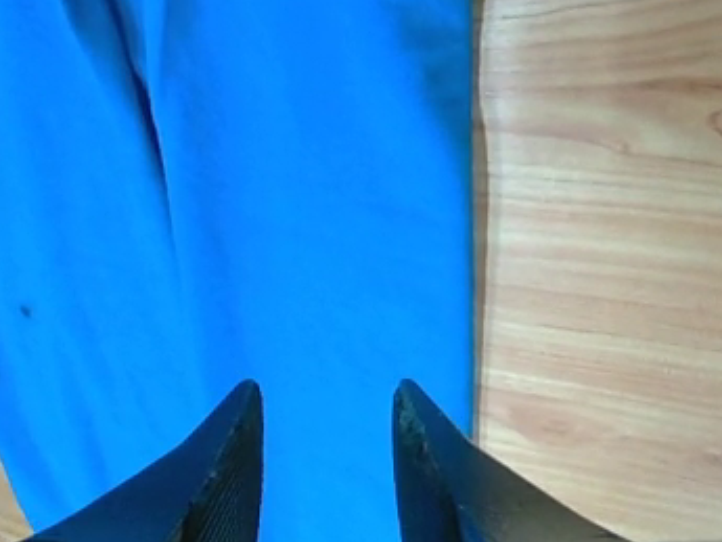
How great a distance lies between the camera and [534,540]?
7.6 cm

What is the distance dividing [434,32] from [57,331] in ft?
0.637

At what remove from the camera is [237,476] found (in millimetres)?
101

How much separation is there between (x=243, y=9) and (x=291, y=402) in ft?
0.428

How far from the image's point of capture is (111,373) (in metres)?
0.304

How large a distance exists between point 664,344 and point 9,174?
0.211 metres

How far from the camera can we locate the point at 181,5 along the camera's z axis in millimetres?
204

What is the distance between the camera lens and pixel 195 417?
29.6cm

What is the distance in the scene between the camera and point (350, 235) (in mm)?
227

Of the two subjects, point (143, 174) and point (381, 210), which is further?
point (143, 174)

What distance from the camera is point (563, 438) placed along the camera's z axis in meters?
0.242

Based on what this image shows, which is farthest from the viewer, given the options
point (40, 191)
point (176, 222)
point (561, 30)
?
point (40, 191)

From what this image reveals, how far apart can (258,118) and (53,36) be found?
6.6 centimetres

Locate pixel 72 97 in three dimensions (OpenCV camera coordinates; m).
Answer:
(-0.086, -0.052, 0.239)

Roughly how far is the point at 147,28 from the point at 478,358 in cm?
12.9

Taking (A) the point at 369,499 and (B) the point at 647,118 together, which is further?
(A) the point at 369,499

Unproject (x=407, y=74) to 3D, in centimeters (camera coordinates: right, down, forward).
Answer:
(1.1, -4.6, 19.1)

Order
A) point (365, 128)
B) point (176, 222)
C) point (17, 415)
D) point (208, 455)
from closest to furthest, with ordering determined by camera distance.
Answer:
point (208, 455) → point (365, 128) → point (176, 222) → point (17, 415)

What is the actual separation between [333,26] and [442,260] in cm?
6.7

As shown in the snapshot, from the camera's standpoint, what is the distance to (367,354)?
249mm

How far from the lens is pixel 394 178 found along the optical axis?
21.0 centimetres

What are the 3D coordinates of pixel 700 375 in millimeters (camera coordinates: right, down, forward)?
(89, 27, 214)

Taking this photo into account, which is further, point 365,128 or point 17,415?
point 17,415
